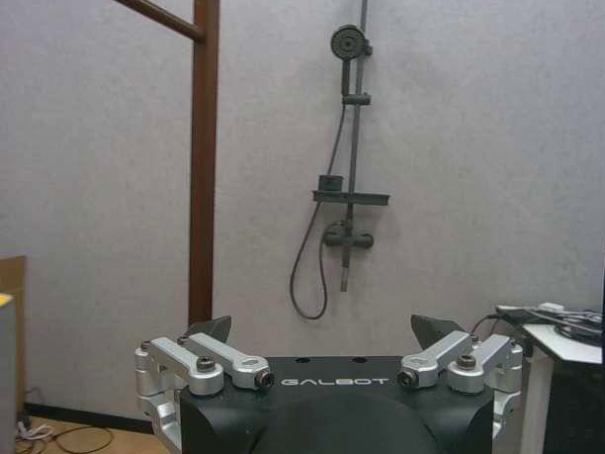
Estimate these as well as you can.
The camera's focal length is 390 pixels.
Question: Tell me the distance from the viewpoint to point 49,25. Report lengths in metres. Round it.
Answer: 1.65 metres

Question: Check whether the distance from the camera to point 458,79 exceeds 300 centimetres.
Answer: no

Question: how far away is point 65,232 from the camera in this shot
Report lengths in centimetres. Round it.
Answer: 172 centimetres

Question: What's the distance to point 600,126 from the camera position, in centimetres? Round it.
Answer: 139 centimetres

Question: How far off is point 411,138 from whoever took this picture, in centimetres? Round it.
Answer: 149 centimetres

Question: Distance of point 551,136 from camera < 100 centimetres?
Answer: no

